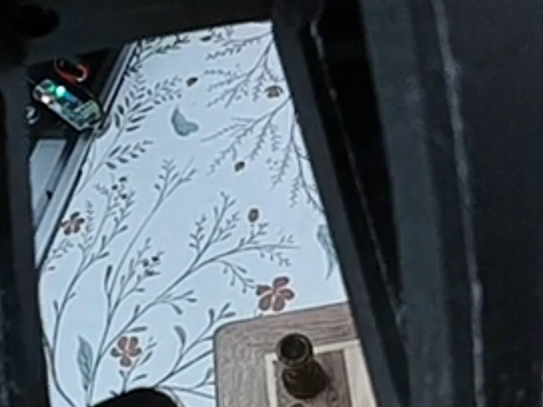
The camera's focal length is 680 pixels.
How far does the surface at <175, 395> sit from the surface at <449, 103> (centimetres)?

28.4

If I'm looking through this camera, how far away is the surface at <159, 107> (centimetres)?

42.8

Measured from the camera, is the surface at <79, 241> farther than the surface at <335, 369>?

Yes.

How far into the scene is the surface at <449, 103>, counting from the camera (centimetres)?

4.3

How far back from the surface at <31, 341> is the surface at <175, 395> along the optical axis (centimetres)?

23.7

